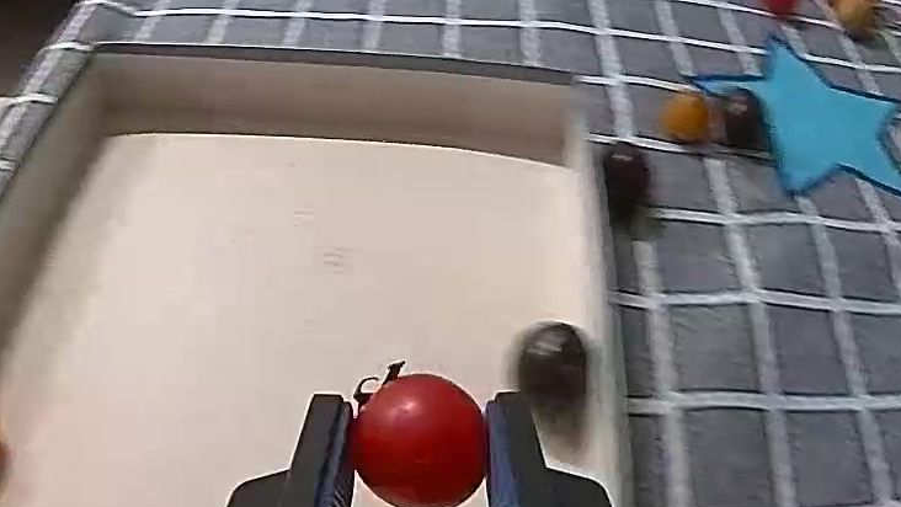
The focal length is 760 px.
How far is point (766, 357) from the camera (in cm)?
24.5
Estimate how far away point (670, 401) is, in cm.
23.3
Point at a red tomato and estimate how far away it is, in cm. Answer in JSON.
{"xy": [420, 442], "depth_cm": 10.9}
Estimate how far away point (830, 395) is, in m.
0.235
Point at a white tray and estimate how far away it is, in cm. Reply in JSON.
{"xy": [334, 95], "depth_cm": 30.6}
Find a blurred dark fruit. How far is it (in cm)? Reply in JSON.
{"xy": [555, 362], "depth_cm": 21.7}
